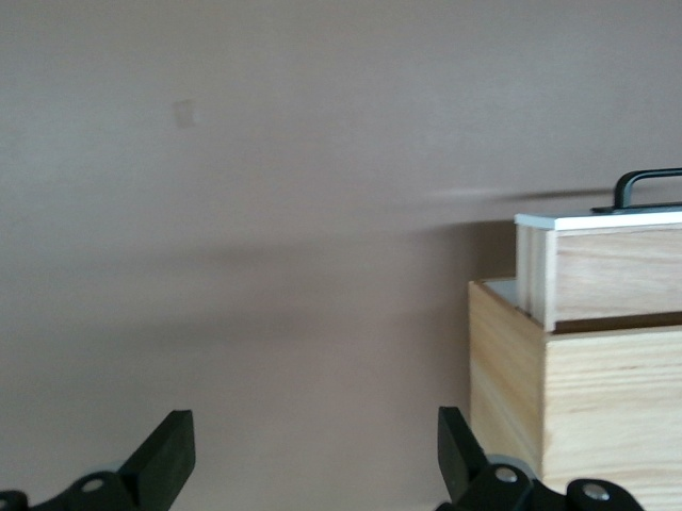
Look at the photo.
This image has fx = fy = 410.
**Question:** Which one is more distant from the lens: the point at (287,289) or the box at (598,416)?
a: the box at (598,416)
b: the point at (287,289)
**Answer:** b

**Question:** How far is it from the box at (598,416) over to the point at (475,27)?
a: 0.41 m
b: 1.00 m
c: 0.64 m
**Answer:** a

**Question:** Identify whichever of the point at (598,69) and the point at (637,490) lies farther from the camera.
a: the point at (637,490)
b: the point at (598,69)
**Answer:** b

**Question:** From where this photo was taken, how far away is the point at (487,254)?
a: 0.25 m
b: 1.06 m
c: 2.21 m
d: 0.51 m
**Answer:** d

